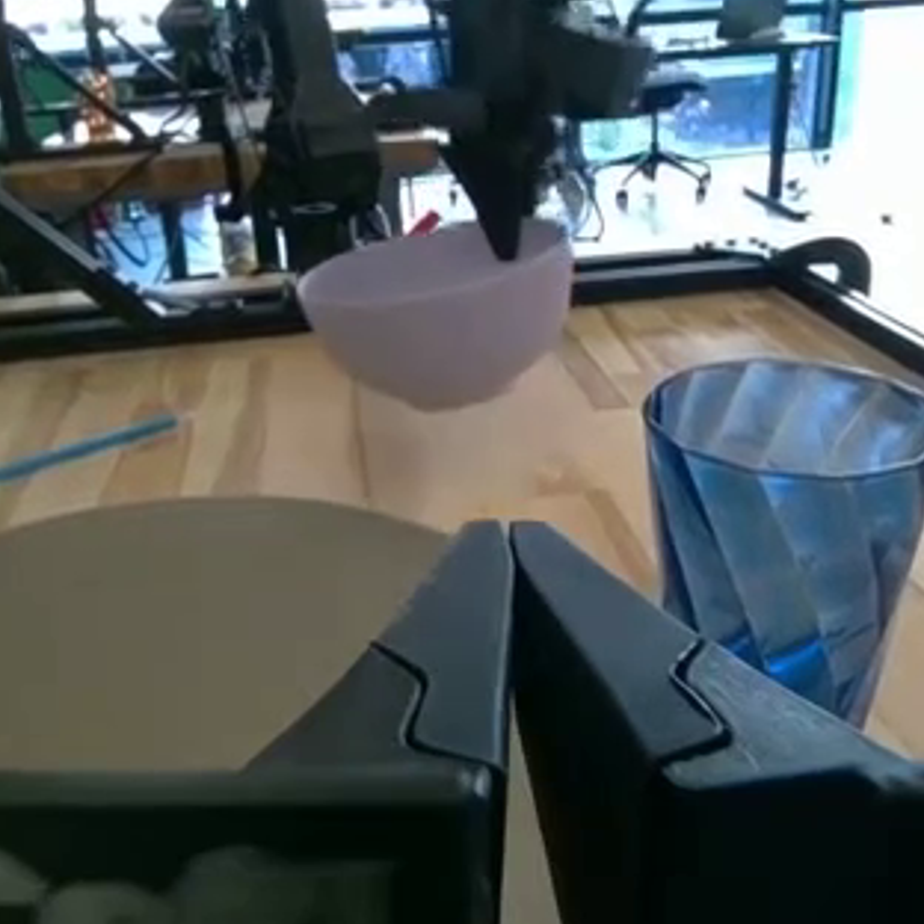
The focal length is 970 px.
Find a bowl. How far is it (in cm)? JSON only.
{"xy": [433, 321], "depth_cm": 46.5}
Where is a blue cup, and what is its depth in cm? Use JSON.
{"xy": [798, 445], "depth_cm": 31.5}
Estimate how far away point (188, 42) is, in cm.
167.5
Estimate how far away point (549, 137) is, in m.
0.522
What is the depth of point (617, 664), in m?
0.073
